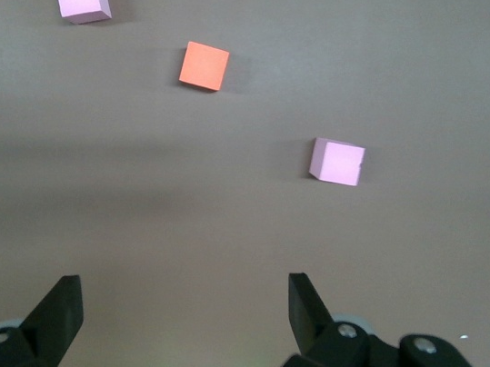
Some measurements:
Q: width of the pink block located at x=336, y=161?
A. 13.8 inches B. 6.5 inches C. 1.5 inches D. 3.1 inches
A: D
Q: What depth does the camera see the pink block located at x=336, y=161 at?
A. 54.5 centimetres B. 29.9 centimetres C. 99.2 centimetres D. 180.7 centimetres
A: A
